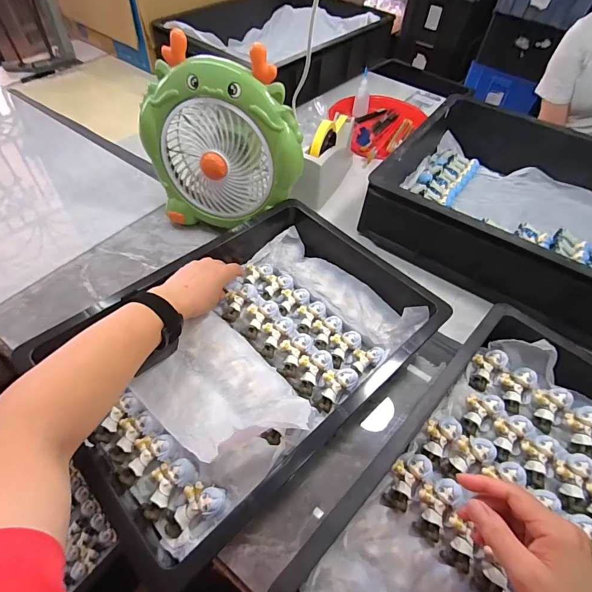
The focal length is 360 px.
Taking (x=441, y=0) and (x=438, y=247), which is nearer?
(x=438, y=247)

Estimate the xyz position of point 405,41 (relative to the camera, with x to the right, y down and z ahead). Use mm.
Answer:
(556, -1301, 1975)

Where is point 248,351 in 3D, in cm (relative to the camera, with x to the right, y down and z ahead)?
(-6.2, 7.3, 45.5)

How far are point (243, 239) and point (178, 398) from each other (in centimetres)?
29.5

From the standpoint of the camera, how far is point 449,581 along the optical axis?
0.333m

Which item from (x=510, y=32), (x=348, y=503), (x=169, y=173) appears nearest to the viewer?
(x=348, y=503)

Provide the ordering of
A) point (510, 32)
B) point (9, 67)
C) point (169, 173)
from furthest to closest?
point (510, 32)
point (9, 67)
point (169, 173)

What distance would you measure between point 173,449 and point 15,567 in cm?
20.9

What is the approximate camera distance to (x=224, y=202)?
62.7 cm

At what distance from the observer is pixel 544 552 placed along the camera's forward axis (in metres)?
0.258

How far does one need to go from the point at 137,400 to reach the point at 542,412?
19.06 inches

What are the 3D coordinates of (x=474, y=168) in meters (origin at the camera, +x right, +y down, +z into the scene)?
(0.375, -0.266, 0.798)

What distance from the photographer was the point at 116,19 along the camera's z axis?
99.5 centimetres

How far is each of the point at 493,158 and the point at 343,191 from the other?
0.323 meters

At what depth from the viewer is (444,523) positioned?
1.207 feet

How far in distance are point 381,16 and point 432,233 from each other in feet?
2.614

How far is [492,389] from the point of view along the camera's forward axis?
1.573 feet

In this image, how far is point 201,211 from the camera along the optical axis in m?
0.624

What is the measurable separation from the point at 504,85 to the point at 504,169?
131.6cm

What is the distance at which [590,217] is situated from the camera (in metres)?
0.713

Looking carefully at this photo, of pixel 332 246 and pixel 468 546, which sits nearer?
pixel 468 546

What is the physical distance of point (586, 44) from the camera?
956mm
